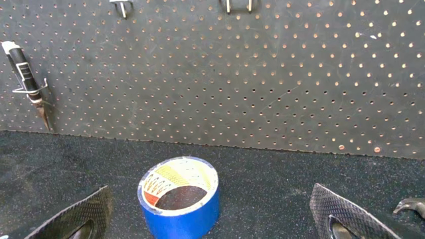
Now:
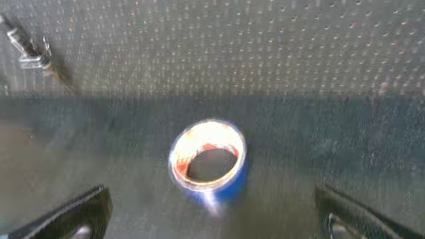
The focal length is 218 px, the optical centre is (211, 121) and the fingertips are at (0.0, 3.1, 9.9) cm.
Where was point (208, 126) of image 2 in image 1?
[183, 159]
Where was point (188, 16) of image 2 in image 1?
[180, 72]
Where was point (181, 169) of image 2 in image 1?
[149, 199]
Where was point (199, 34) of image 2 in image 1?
[186, 88]
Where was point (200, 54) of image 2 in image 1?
[184, 106]
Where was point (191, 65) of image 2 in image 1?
[174, 115]
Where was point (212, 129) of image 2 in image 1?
[186, 163]
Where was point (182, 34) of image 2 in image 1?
[171, 86]
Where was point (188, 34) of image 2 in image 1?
[177, 86]
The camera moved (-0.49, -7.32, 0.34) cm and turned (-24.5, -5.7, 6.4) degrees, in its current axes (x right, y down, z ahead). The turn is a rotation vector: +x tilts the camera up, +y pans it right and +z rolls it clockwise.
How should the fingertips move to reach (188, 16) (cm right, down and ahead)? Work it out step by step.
In image 1: (180, 72)
Lens distortion: small
Without the rotation = (180, 72) rotated by (24.5, 5.7, -6.4) degrees = (186, -39)
Parallax in y = -39 - 16 = -55 px
Pixels from centre = -39 - 121 = -160 px
Depth = (focal length · move down - pixels from centre · move ahead) / parallax = (218 · (-7.32) - (-160) · 0.34) / (-55) = (-1595.76 - (-54.4)) / (-55) = -1541.36 / (-55) = 28.0 cm
Right of the camera = (x - centre x) · depth / focal length = (188 - 211) · 28.0 / 218 = -3.0 cm
Down from the camera = (y - centre y) · depth / focal length = (16 - 121) · 28.0 / 218 = -13.5 cm
From the fingertips = (right, down, depth) - fingertips = (-3.0, -13.5, 28.0) - (0.0, 3.1, 9.9) = (-3.0, -16.6, 18.1) cm
If I closed now, would that point be between the fingertips? no
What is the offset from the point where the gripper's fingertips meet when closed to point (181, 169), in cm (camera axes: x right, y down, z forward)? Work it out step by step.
In image 1: (149, 199)
Lens distortion: small
Without the rotation = (149, 199) rotated by (24.5, 5.7, -6.4) degrees = (178, 107)
Parallax in y = 107 - 169 = -62 px
Pixels from centre = 107 - 121 = -14 px
Depth = (focal length · move down - pixels from centre · move ahead) / parallax = (218 · (-7.32) - (-14) · 0.34) / (-62) = (-1595.76 - (-4.76)) / (-62) = -1591 / (-62) = 25.7 cm
Right of the camera = (x - centre x) · depth / focal length = (181 - 211) · 25.7 / 218 = -3.5 cm
Down from the camera = (y - centre y) · depth / focal length = (169 - 121) · 25.7 / 218 = 5.7 cm
From the fingertips = (right, down, depth) - fingertips = (-3.5, 5.7, 25.7) - (0.0, 3.1, 9.9) = (-3.5, 2.6, 15.8) cm
If I closed now, would that point be between the fingertips? no
